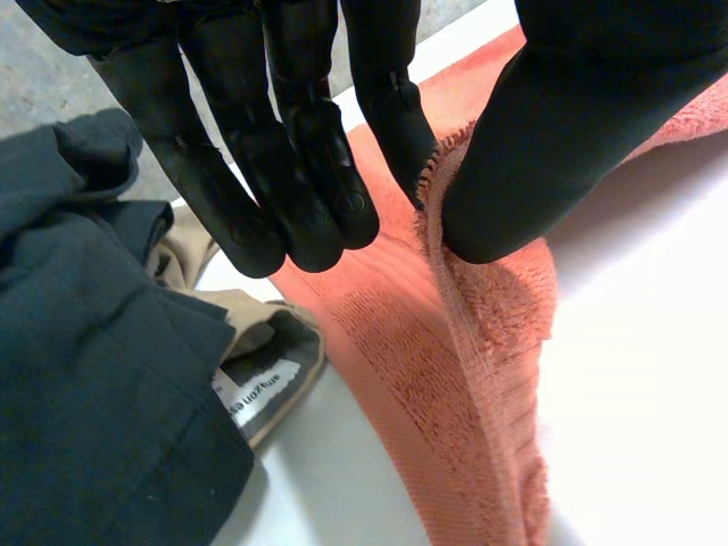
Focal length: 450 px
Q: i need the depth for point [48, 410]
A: approx. 140 mm
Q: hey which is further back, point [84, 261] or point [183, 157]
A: point [84, 261]
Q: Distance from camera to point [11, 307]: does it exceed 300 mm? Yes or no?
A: no
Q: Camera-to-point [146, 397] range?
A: approx. 156 mm
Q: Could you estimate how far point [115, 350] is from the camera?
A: approx. 161 mm
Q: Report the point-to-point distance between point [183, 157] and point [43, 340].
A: approx. 89 mm
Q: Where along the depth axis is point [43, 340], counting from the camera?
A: approx. 151 mm
